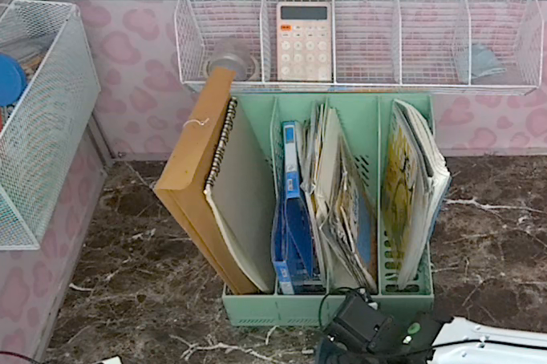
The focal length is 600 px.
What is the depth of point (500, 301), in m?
1.01
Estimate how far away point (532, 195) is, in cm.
116.6
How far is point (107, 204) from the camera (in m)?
1.16
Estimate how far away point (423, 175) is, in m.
0.84
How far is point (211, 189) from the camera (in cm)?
81.2
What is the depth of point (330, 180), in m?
0.88
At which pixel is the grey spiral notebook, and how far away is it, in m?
(241, 208), 0.851 m
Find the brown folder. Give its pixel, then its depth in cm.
(180, 187), 73.7 cm
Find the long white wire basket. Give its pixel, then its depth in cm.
(338, 24), 100.5 cm
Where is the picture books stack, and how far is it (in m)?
(332, 168), 0.898 m
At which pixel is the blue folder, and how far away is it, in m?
(293, 244), 0.952 m
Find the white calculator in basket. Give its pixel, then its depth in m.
(304, 28), 0.953 m
